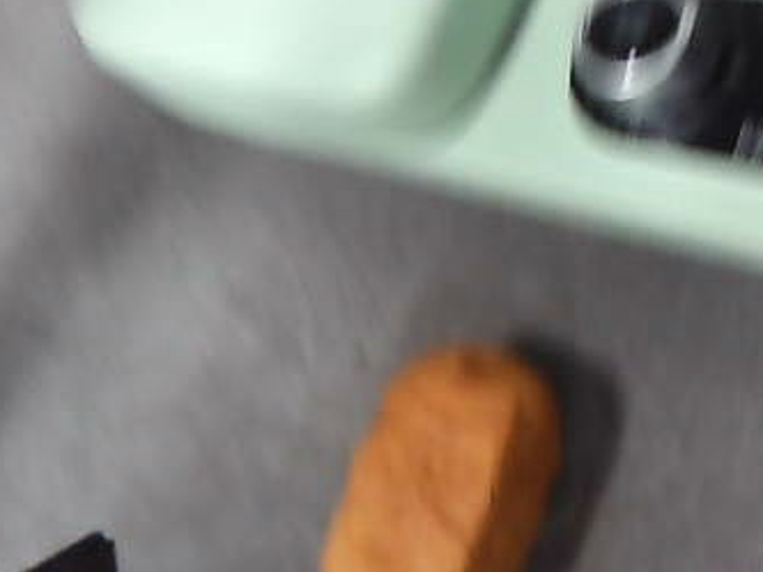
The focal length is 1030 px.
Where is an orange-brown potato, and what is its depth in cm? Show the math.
Position in the image: (456, 467)
Edge pixels: (349, 472), (537, 535)
Span in the image = sqrt((537 - 349)**2 + (535 - 472)**2) = 198 px
True span ~ 5.7 cm
Depth = focal length * true span / span in the image = 1030 * 5.7 / 198 = 29.7 cm
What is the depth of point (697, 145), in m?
0.262
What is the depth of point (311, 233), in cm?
40.0
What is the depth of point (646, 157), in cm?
26.9
